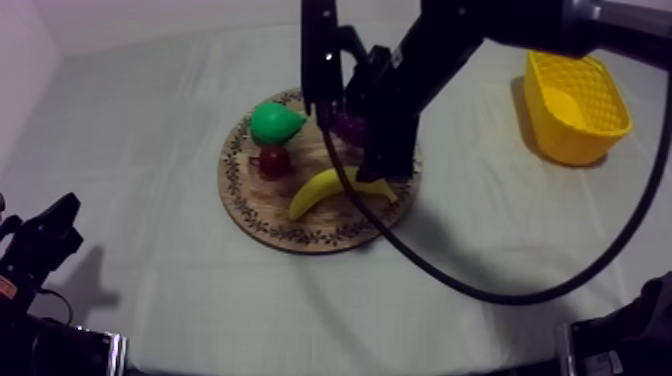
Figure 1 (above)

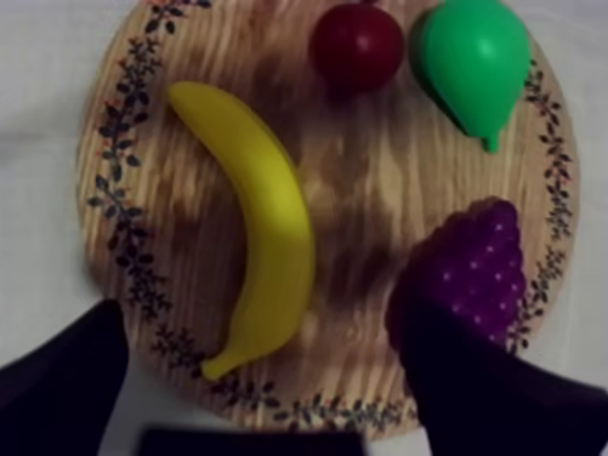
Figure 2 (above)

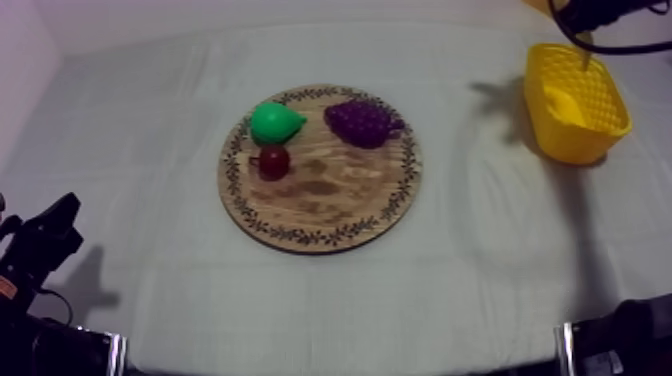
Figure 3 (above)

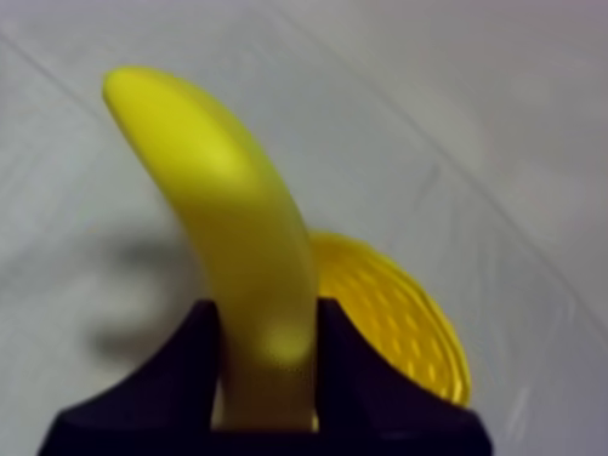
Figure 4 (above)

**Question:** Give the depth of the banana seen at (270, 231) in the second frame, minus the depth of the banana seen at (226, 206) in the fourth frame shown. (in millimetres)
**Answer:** 91 millimetres

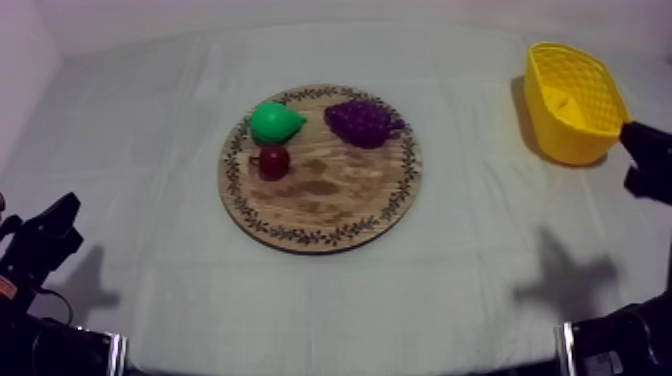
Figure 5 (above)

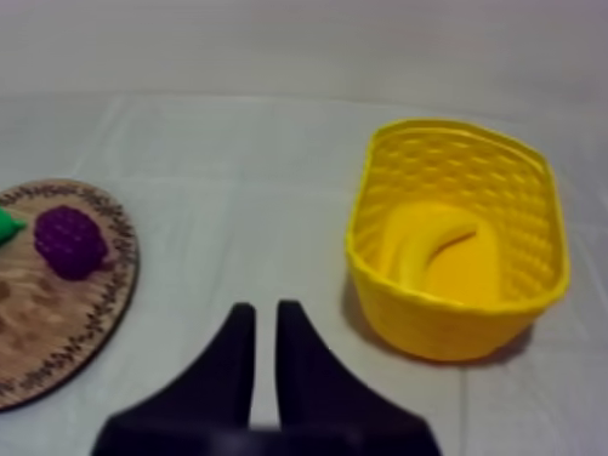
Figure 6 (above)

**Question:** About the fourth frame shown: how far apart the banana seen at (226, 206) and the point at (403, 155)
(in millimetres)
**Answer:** 332 millimetres

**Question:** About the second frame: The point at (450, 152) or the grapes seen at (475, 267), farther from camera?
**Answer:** the point at (450, 152)

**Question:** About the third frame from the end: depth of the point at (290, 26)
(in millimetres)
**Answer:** 412 millimetres

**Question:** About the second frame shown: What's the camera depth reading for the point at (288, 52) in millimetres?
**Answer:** 239 millimetres

